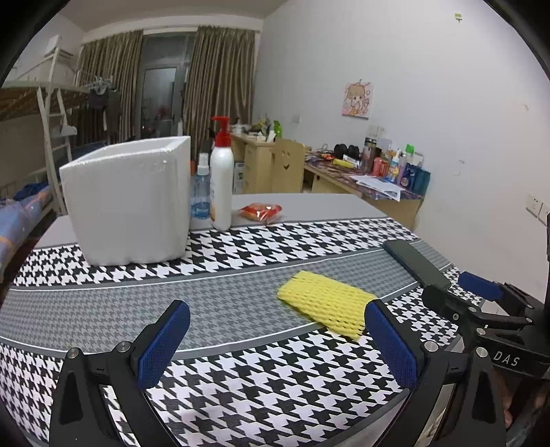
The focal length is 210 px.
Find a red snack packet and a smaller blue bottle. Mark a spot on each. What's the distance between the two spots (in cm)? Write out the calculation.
Red snack packet: at (266, 213), depth ≈ 40.1 cm
Smaller blue bottle: at (201, 188), depth ≈ 37.6 cm
Gap in the image plane ≈ 13.2 cm
Depth gap = 40.1 − 37.6 = 2.5 cm
Total distance = √(gap in the image plane² + depth gap²) = √(13.2² + 2.5²) = 13.4 cm
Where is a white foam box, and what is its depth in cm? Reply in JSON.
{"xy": [127, 194], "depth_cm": 20.1}
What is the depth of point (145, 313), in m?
0.196
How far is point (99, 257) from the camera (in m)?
0.230
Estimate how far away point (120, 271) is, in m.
0.240
